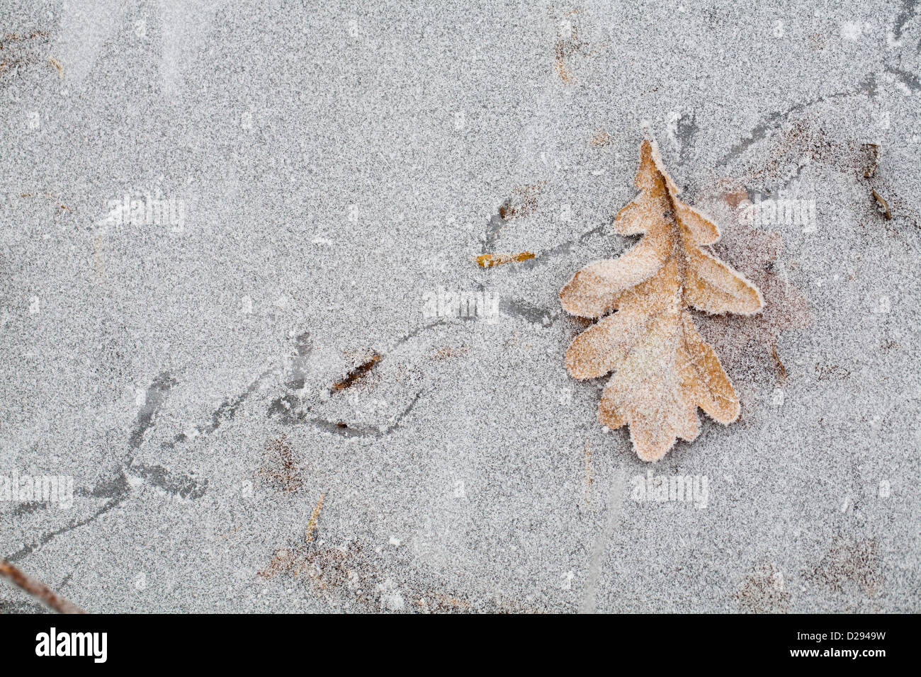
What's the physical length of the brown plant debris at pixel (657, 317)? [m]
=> around 0.100 m
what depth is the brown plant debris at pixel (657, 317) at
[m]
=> around 0.277 m
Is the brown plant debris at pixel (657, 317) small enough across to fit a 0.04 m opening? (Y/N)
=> N
